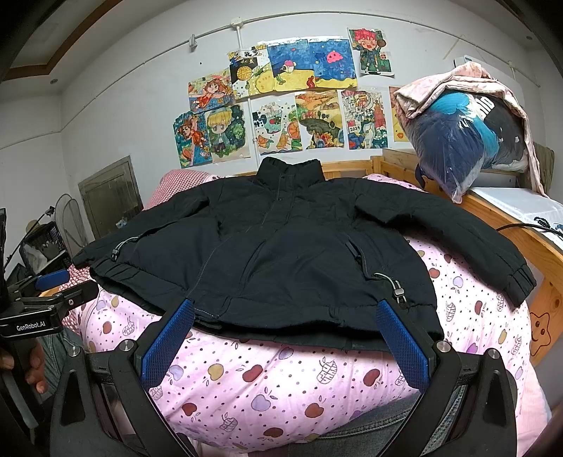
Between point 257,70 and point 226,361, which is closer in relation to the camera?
point 226,361

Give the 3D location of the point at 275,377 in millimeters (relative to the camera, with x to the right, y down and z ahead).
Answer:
(-7, 131, 171)

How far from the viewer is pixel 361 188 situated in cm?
55.3

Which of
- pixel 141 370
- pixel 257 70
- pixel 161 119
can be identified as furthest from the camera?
pixel 161 119

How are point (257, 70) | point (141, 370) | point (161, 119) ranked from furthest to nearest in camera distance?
point (161, 119), point (257, 70), point (141, 370)

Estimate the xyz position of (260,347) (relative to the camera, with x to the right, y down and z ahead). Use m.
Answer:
(-0.022, 0.108, 0.192)

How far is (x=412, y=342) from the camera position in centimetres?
6.8

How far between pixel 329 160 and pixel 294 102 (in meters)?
0.414

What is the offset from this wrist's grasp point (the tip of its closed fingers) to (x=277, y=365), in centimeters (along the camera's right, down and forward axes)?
(-0.7, 8.5, 5.1)

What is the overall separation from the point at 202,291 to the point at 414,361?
8.23 inches

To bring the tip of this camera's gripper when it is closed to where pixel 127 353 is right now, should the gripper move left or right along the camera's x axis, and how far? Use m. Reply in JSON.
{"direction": "left", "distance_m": 0.060}

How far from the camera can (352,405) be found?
162 millimetres

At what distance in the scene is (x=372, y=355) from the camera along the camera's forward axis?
183 millimetres

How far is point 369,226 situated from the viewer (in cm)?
38.2

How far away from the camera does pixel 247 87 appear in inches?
41.81

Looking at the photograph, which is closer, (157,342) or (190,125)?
(157,342)

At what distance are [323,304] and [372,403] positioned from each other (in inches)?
5.19

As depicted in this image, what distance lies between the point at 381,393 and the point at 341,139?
1.269m

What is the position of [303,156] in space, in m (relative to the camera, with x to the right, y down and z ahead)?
(0.119, -0.481, 1.234)

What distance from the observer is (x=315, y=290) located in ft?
0.723

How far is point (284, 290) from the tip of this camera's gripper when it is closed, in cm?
9.3

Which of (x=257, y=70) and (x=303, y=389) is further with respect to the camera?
(x=257, y=70)

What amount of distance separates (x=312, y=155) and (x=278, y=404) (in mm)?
1260

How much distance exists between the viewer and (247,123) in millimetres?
1169

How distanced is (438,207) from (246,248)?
31.8cm

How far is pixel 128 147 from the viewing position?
49.90 inches

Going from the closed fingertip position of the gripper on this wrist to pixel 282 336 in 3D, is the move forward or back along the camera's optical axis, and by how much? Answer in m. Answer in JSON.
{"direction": "forward", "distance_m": 0.051}
